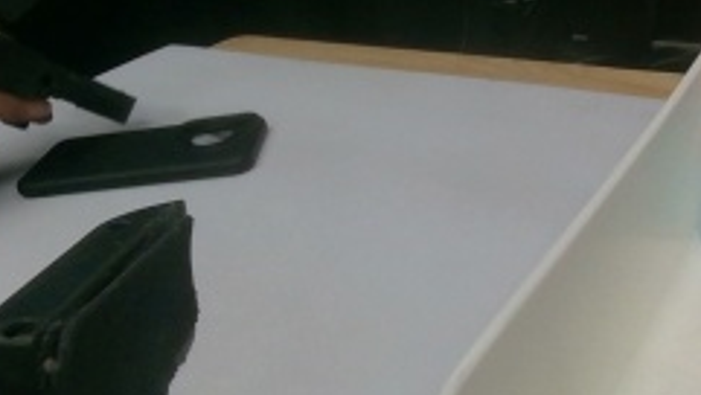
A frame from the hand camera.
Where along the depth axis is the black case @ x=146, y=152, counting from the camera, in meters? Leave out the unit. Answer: 0.453
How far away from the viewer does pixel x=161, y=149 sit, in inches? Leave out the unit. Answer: 17.8
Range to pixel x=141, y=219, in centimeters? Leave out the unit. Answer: 9.0
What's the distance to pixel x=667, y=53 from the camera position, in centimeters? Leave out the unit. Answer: 195.0
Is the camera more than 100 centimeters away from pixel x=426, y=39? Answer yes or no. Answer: yes
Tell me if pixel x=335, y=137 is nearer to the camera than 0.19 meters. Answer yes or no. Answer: no
